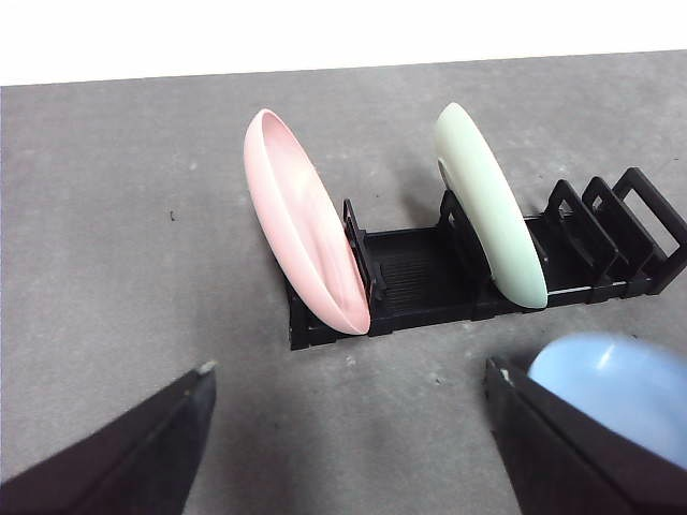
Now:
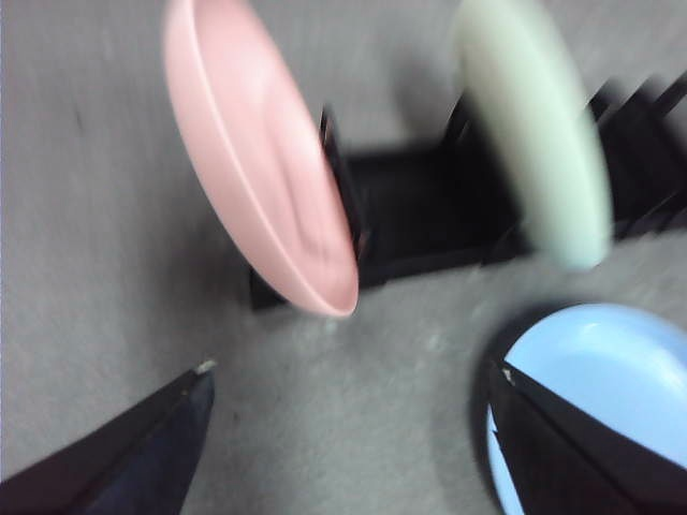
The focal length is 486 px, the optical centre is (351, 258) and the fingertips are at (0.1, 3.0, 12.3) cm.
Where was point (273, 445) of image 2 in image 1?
[303, 448]
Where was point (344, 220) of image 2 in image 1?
[359, 280]
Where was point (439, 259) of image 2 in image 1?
[435, 312]
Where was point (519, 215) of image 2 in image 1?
[487, 273]
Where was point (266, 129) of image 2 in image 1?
[305, 217]
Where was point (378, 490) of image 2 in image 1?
[387, 488]
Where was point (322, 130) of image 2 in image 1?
[344, 216]
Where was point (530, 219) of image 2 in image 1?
[493, 274]
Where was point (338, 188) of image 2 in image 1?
[355, 257]
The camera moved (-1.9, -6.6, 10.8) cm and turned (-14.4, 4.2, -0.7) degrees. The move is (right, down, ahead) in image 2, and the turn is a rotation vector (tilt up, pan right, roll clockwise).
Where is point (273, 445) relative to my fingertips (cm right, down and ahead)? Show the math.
Match in image 1: (303, 448)
Lens distortion: small
Corrected for the turn = (303, 448) rotated by (14.4, -4.2, 0.7) degrees = (269, 318)
Shift in y = 318 - 445 = -127 px
Pixels from centre = 318 - 258 = 60 px
Depth = (focal length * move down - pixels from centre * move ahead) / shift = (486 * (-6.6) - 60 * 10.8) / (-127) = (-3207.6 - 648) / (-127) = -3855.6 / (-127) = 30.4 cm
Right of the camera = (x - centre x) * depth / focal length = (273 - 351) * 30.4 / 486 = -4.9 cm
Down from the camera = (y - centre y) * depth / focal length = (445 - 258) * 30.4 / 486 = 11.7 cm
Offset = (right, down, depth) - fingertips = (-4.9, 11.7, 30.4) - (0.1, 3.0, 12.3) = (-5.0, 8.7, 18.1) cm
Between the fingers? no
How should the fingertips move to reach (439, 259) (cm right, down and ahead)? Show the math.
Match in image 1: (435, 312)
Lens distortion: small
Corrected for the turn = (435, 312) rotated by (14.4, -4.2, 0.7) degrees = (399, 190)
Shift in y = 190 - 259 = -69 px
Pixels from centre = 190 - 258 = -68 px
Depth = (focal length * move down - pixels from centre * move ahead) / shift = (486 * (-6.6) - (-68) * 10.8) / (-69) = (-3207.6 - (-734.4)) / (-69) = -2473.2 / (-69) = 35.8 cm
Right of the camera = (x - centre x) * depth / focal length = (439 - 351) * 35.8 / 486 = 6.5 cm
Down from the camera = (y - centre y) * depth / focal length = (259 - 258) * 35.8 / 486 = 0.1 cm
Offset = (right, down, depth) - fingertips = (6.5, 0.1, 35.8) - (0.1, 3.0, 12.3) = (6.4, -2.9, 23.5) cm
Between the fingers? no
